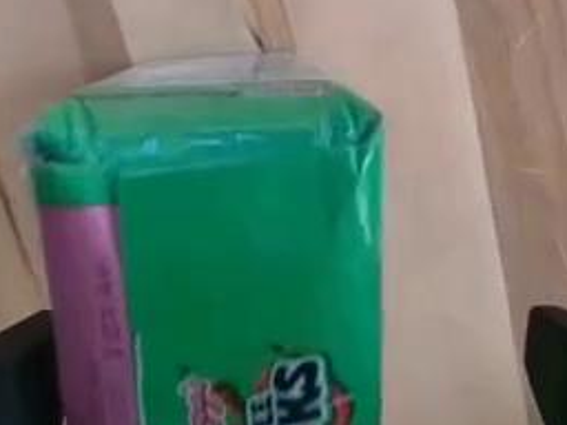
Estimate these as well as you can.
Looking at this photo, what's the depth of pixel (x=131, y=220)? Use a full sentence. Answer: Pixel (x=131, y=220) appears at a camera distance of 79 millimeters.
I'd like the distance from the camera to the green box at (x=227, y=392). Use a full sentence. Answer: The green box at (x=227, y=392) is at a depth of 83 millimeters.
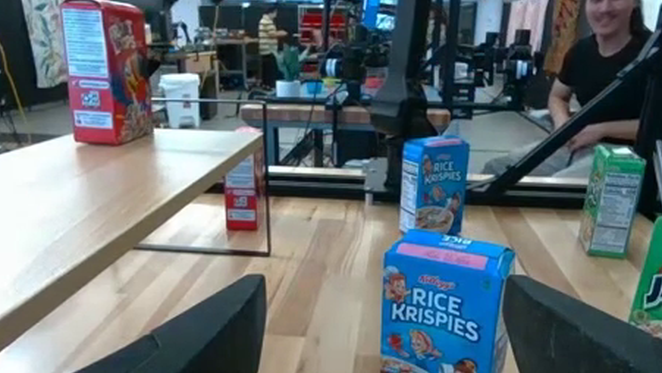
Looking at this photo, what's the depth of the blue box at (x=448, y=332)? Use a full sentence. Answer: The blue box at (x=448, y=332) appears at a camera distance of 284 millimeters.
I'd like the distance from the camera to pixel (x=248, y=307). Use a full sentence. Answer: Pixel (x=248, y=307) is at a depth of 89 millimeters.
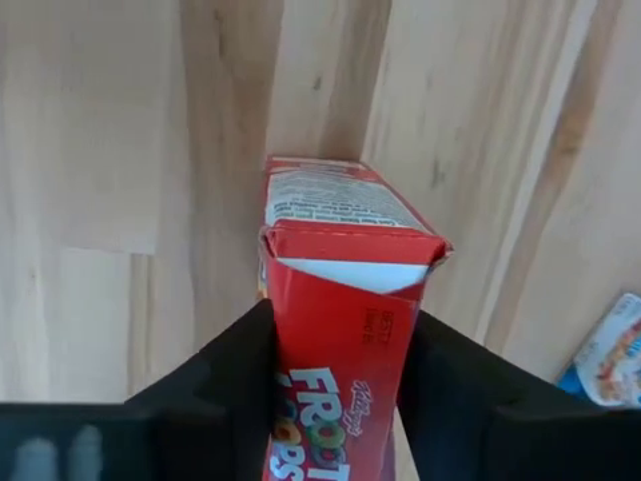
Looking at this photo, what's the depth of the red cereal box at (x=338, y=301)? Use a full sentence. Answer: The red cereal box at (x=338, y=301) appears at a camera distance of 81 millimeters.
I'd like the distance from the camera to pixel (x=501, y=293). Use a full sentence. Answer: Pixel (x=501, y=293) is at a depth of 233 millimeters.
